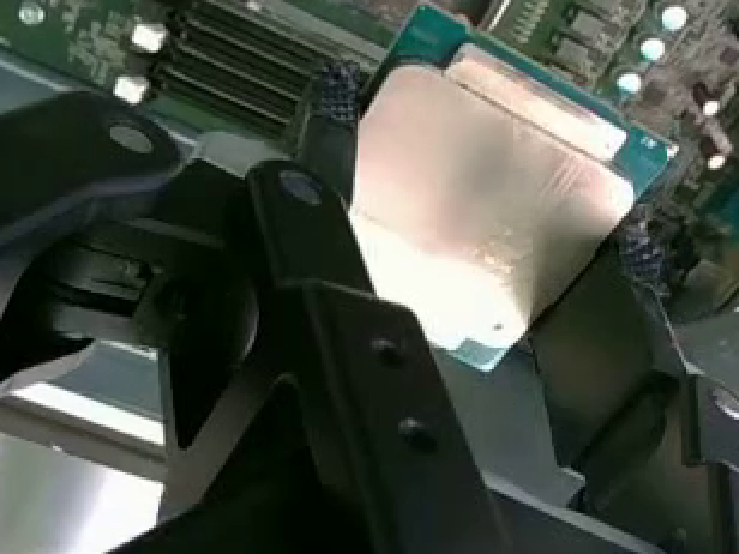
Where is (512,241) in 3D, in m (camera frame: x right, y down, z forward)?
(0.022, -0.006, 0.149)

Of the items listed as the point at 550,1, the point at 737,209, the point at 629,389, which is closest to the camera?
the point at 629,389

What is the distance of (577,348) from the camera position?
14.5 cm

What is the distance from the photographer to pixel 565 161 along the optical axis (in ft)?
0.46

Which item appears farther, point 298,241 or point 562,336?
point 562,336

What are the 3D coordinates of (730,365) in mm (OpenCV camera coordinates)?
(115, 28, 301)

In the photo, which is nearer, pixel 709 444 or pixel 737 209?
pixel 709 444

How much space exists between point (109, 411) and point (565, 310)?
11.6 centimetres

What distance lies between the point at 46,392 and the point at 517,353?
0.551ft

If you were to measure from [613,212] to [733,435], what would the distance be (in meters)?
0.04

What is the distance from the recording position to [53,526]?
38.7cm

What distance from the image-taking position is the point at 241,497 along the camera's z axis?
0.07 meters

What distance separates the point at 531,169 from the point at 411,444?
2.79 inches

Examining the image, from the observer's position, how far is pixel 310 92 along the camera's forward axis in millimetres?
138

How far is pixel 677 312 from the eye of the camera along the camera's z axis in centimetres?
36.4

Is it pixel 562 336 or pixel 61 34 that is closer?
pixel 562 336

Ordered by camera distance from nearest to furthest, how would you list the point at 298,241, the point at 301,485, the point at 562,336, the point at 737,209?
1. the point at 301,485
2. the point at 298,241
3. the point at 562,336
4. the point at 737,209

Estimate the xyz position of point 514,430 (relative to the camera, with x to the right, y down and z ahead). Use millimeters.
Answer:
(45, 47, 294)

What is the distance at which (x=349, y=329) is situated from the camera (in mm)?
86

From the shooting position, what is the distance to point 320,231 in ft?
0.34

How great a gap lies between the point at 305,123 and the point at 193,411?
45mm

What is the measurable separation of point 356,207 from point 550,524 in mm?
70

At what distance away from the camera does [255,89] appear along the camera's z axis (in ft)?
1.08
